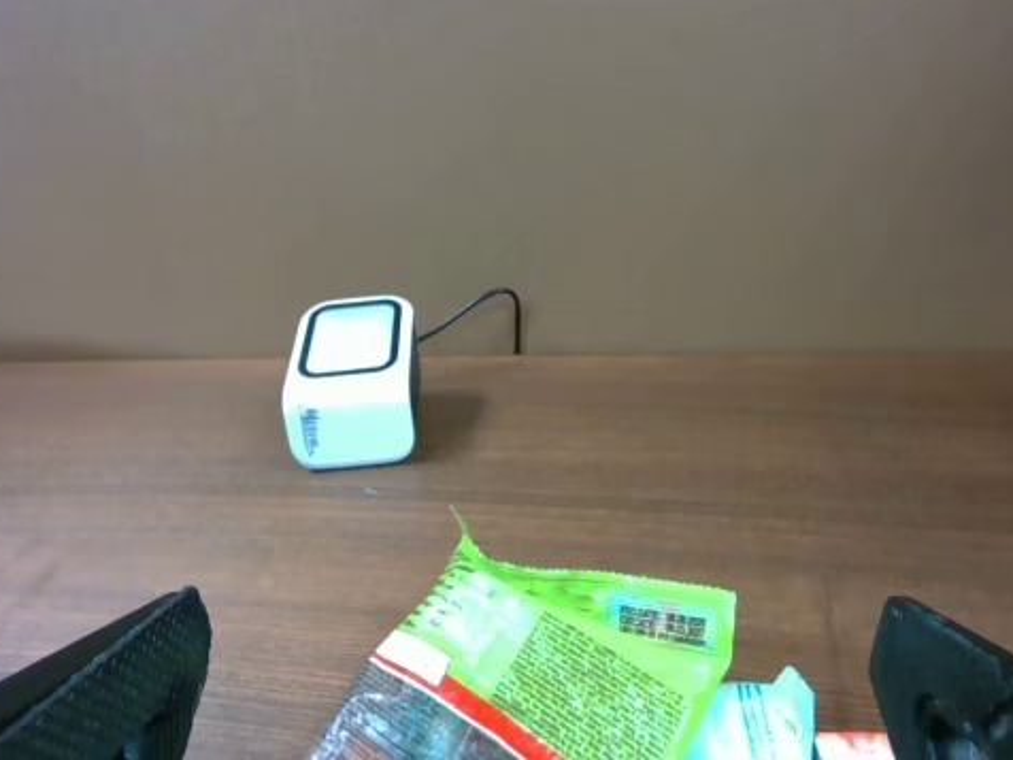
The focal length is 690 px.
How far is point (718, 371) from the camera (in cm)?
58.5
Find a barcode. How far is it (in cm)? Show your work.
Pixel: (662, 624)
Edges: (618, 617), (704, 633)
Apparent size = sqrt((704 - 618)^2 + (633 - 617)^2) = 87 px
Physical size ≈ 3.1 cm
Depth = focal length * physical size / apparent size = 690 * 3.1 / 87 = 24.6 cm
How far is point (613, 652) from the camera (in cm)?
24.6
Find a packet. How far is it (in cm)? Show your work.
Pixel: (550, 663)
Edges: (384, 641), (731, 641)
Apparent size = 731 - 384 = 347 px
Physical size ≈ 13.2 cm
Depth = focal length * physical size / apparent size = 690 * 13.2 / 347 = 26.2 cm
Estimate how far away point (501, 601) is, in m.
0.26
